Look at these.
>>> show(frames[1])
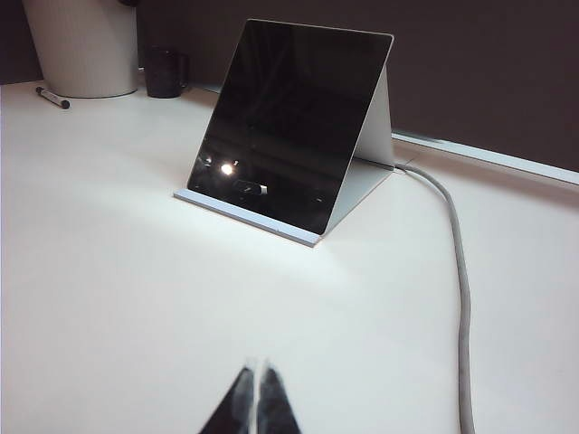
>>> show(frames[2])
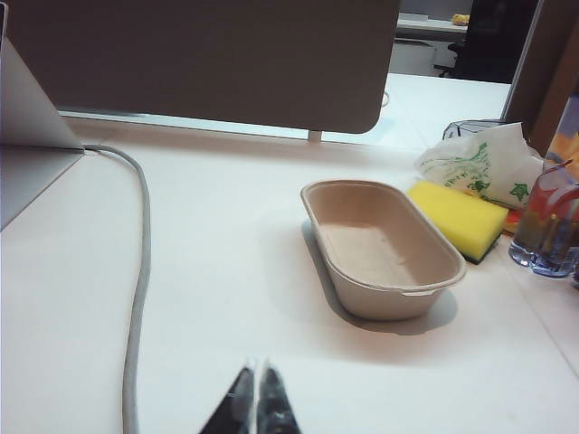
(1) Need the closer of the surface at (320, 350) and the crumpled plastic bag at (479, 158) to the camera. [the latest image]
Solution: The surface at (320, 350)
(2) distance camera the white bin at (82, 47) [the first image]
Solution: ~792 millimetres
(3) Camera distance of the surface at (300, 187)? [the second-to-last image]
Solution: ~460 millimetres
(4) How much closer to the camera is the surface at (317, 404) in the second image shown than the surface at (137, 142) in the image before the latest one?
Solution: 386 millimetres
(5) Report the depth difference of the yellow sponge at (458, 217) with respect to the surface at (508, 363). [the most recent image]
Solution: ~123 millimetres
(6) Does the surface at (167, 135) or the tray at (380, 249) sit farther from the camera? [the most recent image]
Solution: The surface at (167, 135)
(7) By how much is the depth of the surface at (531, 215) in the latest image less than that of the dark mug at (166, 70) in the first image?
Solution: 479 millimetres
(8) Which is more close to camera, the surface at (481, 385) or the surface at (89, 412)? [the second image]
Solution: The surface at (89, 412)
